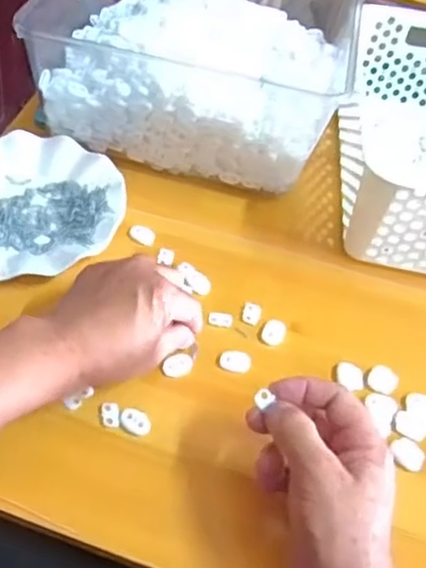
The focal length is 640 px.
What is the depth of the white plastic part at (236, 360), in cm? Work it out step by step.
Edge pixels: (218, 361), (251, 361)
Physical span ≈ 2.6 cm
Apparent span = 251 - 218 = 33 px
Depth = focal length × physical span / apparent span = 640 × 2.6 / 33 = 50.4 cm
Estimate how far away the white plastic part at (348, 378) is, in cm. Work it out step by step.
Edge pixels: (334, 376), (363, 376)
Physical span ≈ 2.3 cm
Apparent span = 363 - 334 = 29 px
Depth = focal length × physical span / apparent span = 640 × 2.3 / 29 = 50.8 cm
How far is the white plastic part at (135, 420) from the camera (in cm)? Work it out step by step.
Edge pixels: (120, 423), (151, 423)
Physical span ≈ 2.2 cm
Apparent span = 151 - 120 = 31 px
Depth = focal length × physical span / apparent span = 640 × 2.2 / 31 = 45.4 cm
